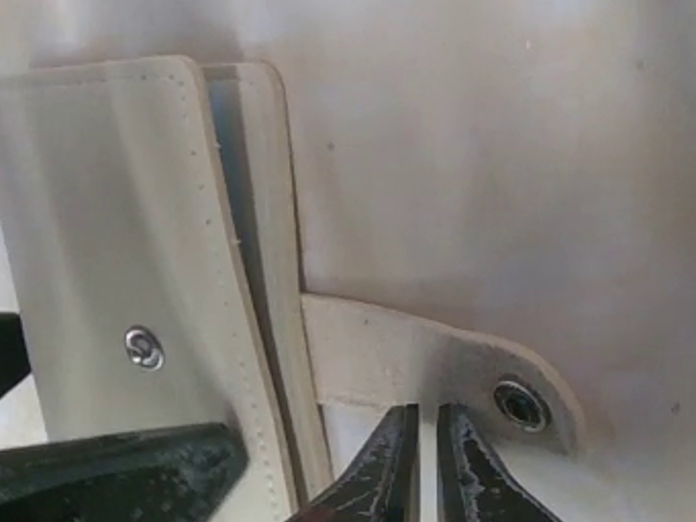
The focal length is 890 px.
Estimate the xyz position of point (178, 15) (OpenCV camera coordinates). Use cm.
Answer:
(-3.0, -4.4, 16.6)

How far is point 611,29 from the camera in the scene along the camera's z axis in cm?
11.4

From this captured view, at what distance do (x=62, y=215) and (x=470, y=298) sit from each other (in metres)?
0.083

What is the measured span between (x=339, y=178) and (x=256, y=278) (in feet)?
0.082

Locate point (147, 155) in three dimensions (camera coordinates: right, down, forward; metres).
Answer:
(-0.034, -0.018, 0.157)

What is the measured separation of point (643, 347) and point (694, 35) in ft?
0.143

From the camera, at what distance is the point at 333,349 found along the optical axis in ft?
0.531

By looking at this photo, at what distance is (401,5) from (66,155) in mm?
72

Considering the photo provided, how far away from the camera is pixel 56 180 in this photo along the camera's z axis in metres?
0.174

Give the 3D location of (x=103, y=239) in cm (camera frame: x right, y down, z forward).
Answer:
(-4.5, -0.4, 17.0)

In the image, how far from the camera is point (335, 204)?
0.154 metres

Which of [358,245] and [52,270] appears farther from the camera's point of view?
[52,270]

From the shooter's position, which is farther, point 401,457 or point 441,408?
point 441,408

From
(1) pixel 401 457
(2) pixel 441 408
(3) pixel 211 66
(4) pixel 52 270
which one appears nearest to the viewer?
(1) pixel 401 457

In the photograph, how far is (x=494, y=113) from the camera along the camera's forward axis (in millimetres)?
129

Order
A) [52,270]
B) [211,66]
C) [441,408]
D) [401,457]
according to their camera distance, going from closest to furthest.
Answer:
[401,457]
[441,408]
[211,66]
[52,270]

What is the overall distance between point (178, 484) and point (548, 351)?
6.8cm

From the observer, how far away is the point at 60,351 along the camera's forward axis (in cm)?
18.9

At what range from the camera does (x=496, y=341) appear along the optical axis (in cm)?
13.8

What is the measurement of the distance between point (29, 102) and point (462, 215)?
8.6 cm

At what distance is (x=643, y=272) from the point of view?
12.0 cm

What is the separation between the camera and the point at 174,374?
17.0cm

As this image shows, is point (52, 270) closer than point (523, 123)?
No
